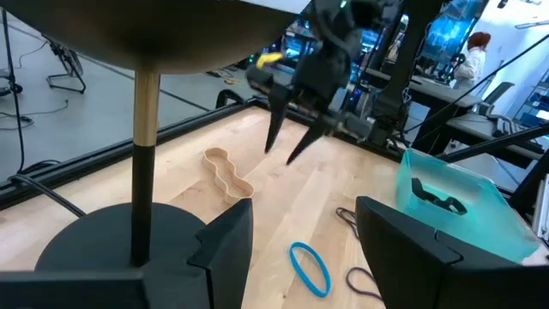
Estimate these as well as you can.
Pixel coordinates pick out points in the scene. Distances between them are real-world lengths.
If I drew a straight line from the point at (190, 128) to the point at (240, 186), how long would it be? Tell me briefly. -> Approximately 0.194 metres.
Is the point at (220, 221) less than 0.04 metres away from where the picture was taken? -> no
Which is closer: the point at (240, 186), the point at (190, 128)? Tell me briefly. -> The point at (240, 186) is in front.
The point at (263, 20) closer than the point at (233, 293)? -> no
From where this photo was taken, how far away is the point at (16, 114)? Tell me briefly. -> Estimated at 1.868 metres.
